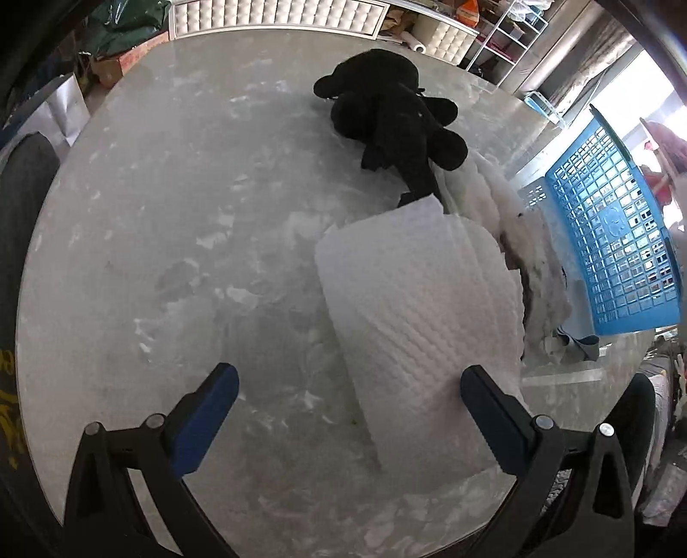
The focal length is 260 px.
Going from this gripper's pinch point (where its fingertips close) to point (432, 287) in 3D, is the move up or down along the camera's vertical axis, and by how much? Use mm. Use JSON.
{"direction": "up", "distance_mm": 35}

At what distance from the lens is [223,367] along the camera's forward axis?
0.316 feet

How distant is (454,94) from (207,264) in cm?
35.5

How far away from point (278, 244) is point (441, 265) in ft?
0.277

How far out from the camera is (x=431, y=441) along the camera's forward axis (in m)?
0.098

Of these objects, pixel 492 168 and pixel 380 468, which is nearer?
pixel 380 468

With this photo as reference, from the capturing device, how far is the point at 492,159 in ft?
0.737

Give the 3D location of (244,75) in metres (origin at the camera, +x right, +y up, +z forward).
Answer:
(-0.100, 0.208, 0.181)

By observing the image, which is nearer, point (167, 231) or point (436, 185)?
point (167, 231)

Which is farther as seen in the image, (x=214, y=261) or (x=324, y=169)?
(x=324, y=169)

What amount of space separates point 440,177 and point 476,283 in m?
0.100

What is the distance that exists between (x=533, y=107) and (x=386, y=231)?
206.5 cm

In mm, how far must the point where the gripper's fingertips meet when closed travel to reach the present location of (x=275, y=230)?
78

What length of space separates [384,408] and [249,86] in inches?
10.52

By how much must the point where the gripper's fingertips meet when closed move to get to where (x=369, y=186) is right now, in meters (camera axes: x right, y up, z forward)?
(0.015, 0.102, 0.036)

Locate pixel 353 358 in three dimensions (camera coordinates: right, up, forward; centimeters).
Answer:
(0.3, -3.0, 11.0)

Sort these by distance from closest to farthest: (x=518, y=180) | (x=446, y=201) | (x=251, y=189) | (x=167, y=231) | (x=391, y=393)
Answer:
(x=391, y=393) → (x=167, y=231) → (x=251, y=189) → (x=446, y=201) → (x=518, y=180)

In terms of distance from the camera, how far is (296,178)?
0.155 metres

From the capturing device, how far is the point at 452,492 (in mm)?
117

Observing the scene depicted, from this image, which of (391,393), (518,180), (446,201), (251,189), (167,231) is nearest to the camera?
(391,393)

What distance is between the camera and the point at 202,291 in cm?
12.1

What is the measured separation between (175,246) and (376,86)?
0.533 feet

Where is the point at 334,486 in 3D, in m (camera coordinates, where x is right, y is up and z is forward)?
(-0.006, -0.101, 0.107)

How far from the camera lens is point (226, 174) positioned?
0.144 meters

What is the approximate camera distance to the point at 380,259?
11.1 centimetres

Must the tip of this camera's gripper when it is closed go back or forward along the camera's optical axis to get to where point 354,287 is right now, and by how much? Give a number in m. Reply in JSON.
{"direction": "back", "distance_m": 0.020}

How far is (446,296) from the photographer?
106 mm
